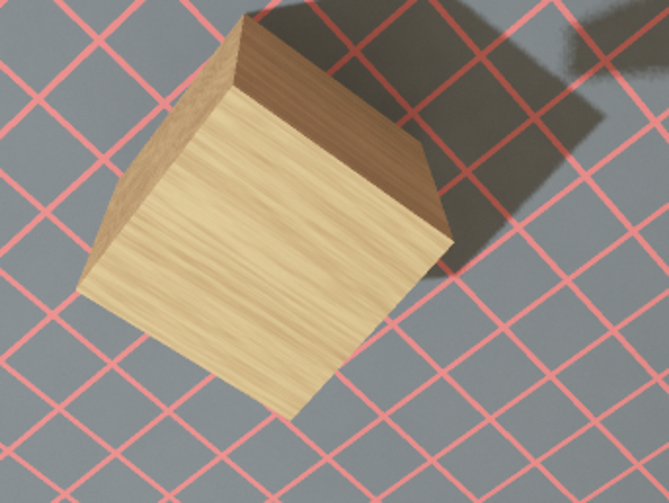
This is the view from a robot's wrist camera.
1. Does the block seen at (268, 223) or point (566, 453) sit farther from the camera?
Point (566, 453), it's more distant.
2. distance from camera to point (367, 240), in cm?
Its depth is about 18.9 cm.
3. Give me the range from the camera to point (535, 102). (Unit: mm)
It's about 233 mm away.
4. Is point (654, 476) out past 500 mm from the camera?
no
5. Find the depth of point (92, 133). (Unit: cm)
Roughly 23.1 cm from the viewpoint.
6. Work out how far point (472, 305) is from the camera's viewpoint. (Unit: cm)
I'd estimate 25.8 cm.
